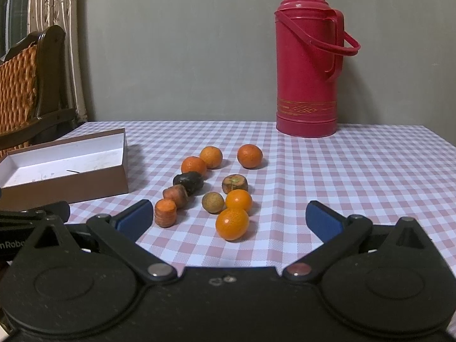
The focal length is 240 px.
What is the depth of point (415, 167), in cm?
33.9
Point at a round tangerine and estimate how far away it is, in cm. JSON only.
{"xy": [231, 223], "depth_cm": 22.5}
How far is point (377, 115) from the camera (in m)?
0.592
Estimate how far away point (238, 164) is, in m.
0.405
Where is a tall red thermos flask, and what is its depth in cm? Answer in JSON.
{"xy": [310, 32], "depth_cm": 43.3}
